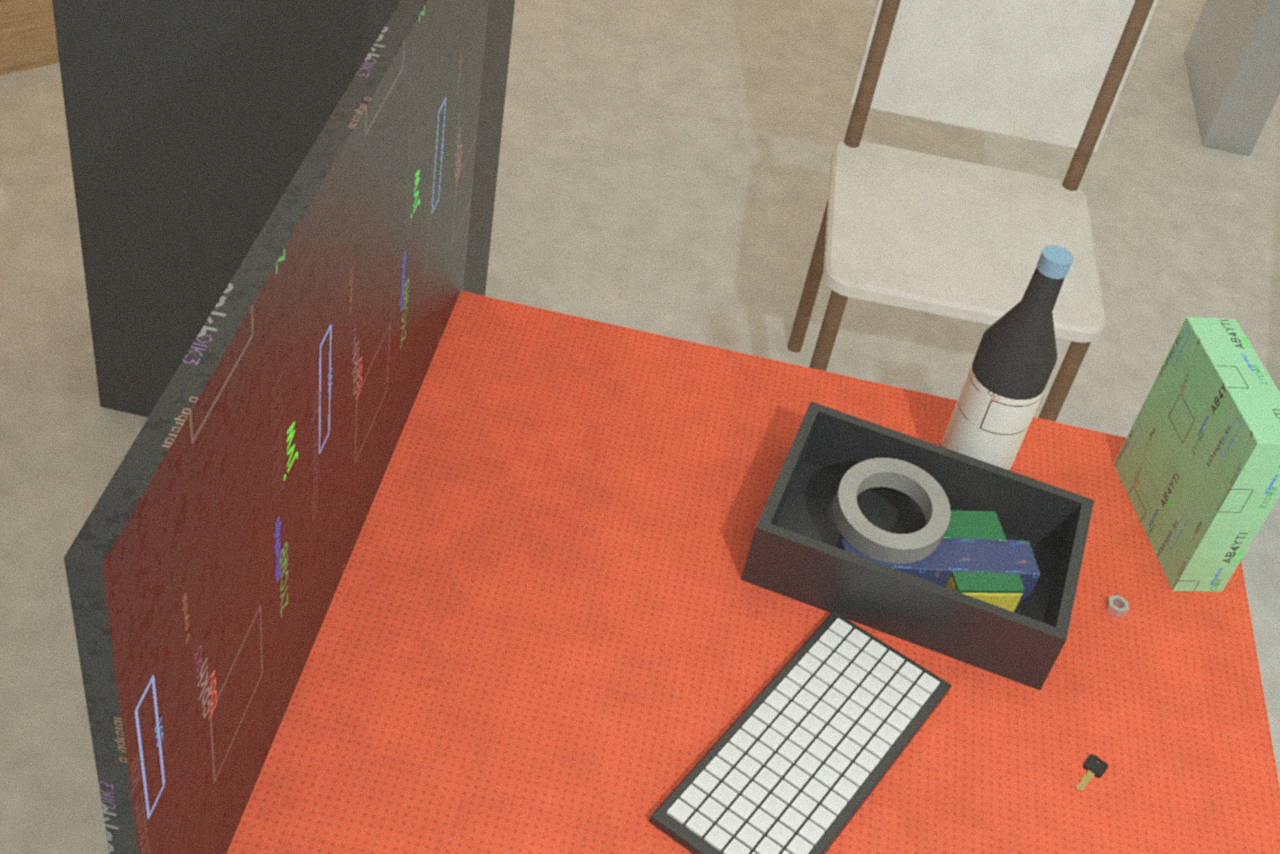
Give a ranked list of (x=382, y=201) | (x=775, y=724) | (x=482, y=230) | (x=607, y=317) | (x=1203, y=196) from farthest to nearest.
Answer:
(x=1203, y=196) → (x=607, y=317) → (x=482, y=230) → (x=775, y=724) → (x=382, y=201)

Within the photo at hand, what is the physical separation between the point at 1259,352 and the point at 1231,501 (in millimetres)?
1832

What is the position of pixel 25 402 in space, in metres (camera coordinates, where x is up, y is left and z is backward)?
(0.040, 1.012, -2.575)

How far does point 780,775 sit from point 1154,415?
23.71 inches

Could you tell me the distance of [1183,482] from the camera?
5.179 feet

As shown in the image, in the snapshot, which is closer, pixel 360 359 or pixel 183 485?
pixel 183 485

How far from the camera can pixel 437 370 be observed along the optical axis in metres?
1.674

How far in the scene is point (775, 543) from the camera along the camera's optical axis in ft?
4.828

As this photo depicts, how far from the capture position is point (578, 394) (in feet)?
5.509

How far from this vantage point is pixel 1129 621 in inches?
61.18

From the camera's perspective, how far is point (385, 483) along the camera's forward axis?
5.059 feet

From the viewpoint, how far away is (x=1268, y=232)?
138.91 inches

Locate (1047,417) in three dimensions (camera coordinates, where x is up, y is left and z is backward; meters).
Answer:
(0.015, -0.653, -2.504)

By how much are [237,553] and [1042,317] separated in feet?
2.675

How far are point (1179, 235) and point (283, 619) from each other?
2.730 meters

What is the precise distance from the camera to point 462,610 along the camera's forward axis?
1.439m

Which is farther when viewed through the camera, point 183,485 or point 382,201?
point 382,201
